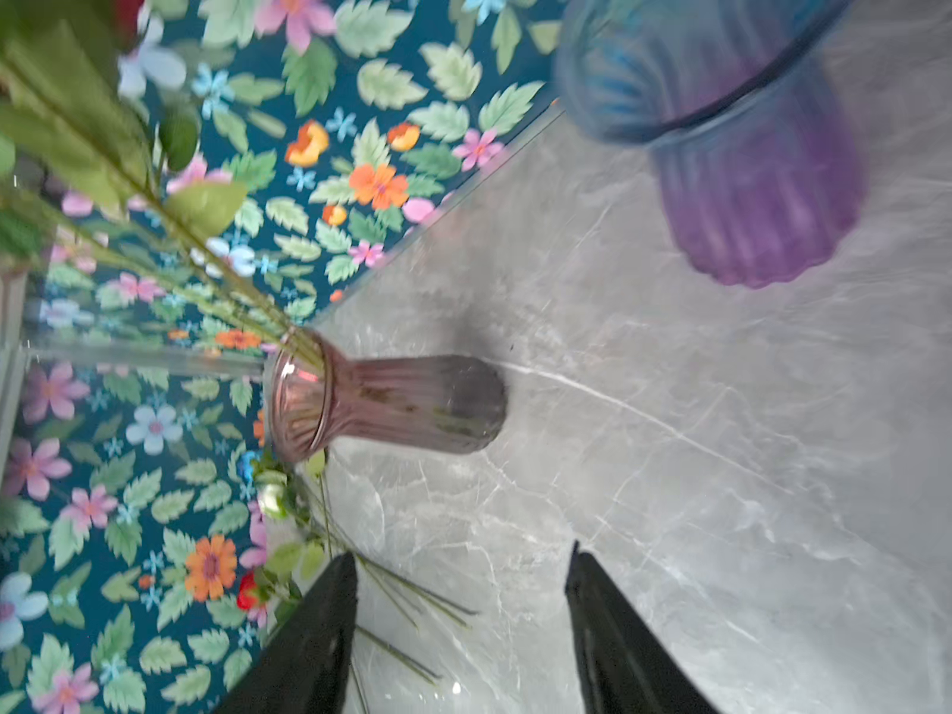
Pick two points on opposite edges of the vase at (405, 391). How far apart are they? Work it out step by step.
True size ≈ 23.6 cm
Edge pixels: (265, 399), (503, 386)
Apparent size = sqrt((503 - 265)^2 + (399 - 386)^2) = 238 px
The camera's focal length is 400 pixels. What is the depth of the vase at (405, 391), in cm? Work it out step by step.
Distance from the camera = focal length * true size / apparent size = 400 * 23.6 / 238 = 39.7 cm
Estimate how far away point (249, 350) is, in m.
0.90
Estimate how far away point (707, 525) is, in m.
0.30
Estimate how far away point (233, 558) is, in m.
0.81
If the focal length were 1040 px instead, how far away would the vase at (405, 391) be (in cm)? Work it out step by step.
Distance from the camera = focal length * true size / apparent size = 1040 * 23.6 / 238 = 103.1 cm
